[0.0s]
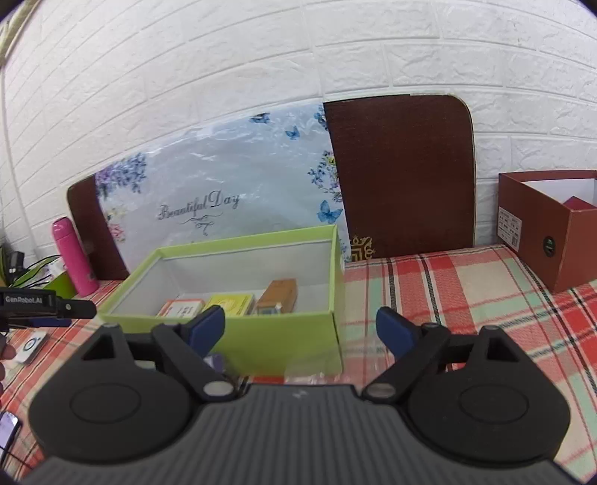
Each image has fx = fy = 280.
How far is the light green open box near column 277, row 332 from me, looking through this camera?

Approximately 0.218 m

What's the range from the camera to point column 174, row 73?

Approximately 0.370 m

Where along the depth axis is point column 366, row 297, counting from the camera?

Approximately 0.339 m

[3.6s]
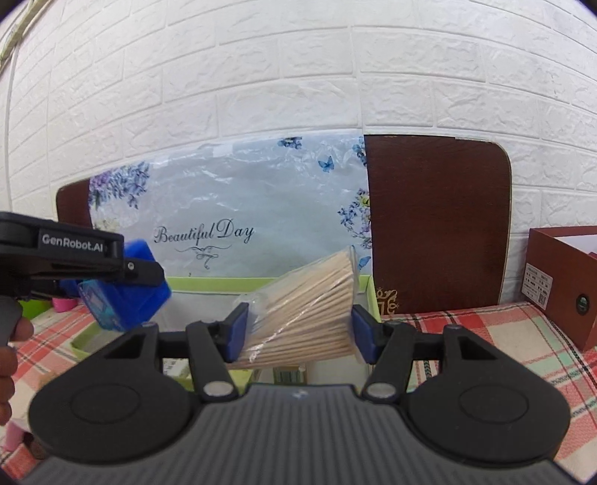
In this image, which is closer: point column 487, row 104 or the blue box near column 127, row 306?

The blue box near column 127, row 306

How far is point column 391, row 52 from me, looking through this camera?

Approximately 0.295 m

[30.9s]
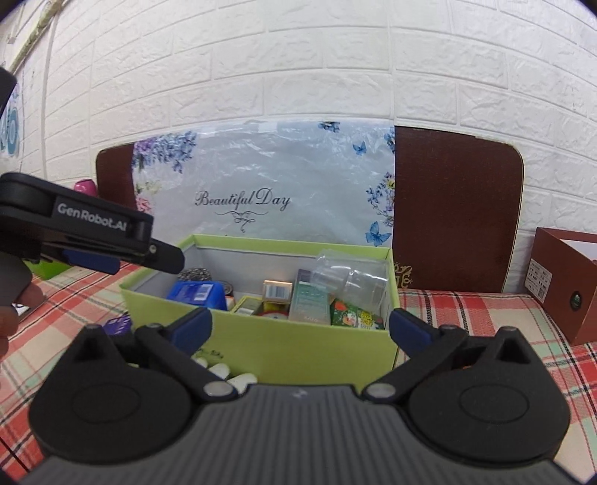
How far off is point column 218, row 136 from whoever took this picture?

Approximately 0.410 m

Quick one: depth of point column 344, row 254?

Approximately 0.339 m

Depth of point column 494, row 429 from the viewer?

Approximately 0.035 m

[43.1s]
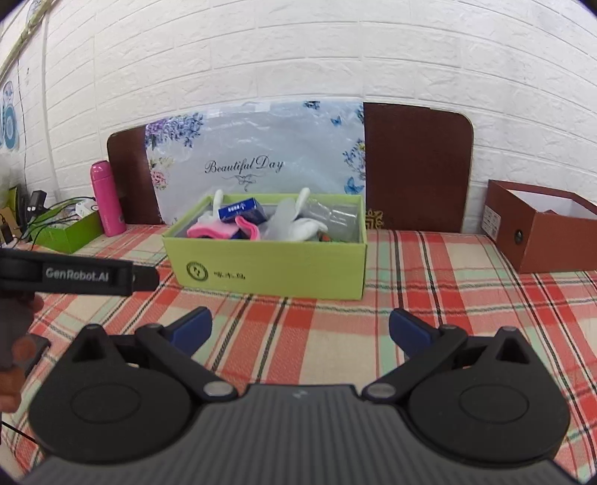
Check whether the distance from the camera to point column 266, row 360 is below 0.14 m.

No

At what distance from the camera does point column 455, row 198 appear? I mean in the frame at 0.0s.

Approximately 0.362 m

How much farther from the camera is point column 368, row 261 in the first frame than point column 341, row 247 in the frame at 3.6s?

0.062 m

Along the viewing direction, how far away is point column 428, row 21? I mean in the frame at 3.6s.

Approximately 0.269 m

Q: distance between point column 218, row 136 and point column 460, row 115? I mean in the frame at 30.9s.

Approximately 0.377 m

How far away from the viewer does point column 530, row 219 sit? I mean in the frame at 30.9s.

Approximately 0.341 m

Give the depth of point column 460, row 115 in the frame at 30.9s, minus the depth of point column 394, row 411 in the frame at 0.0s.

0.279 m

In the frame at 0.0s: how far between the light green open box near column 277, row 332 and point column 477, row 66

Approximately 0.448 m

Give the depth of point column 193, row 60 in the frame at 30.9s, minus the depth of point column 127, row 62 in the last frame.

-0.081 m

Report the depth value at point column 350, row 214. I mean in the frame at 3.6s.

Approximately 0.343 m

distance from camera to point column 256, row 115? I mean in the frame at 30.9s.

Approximately 0.408 m

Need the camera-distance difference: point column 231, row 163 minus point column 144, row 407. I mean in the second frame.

Approximately 0.305 m

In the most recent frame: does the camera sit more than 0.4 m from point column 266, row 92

Yes

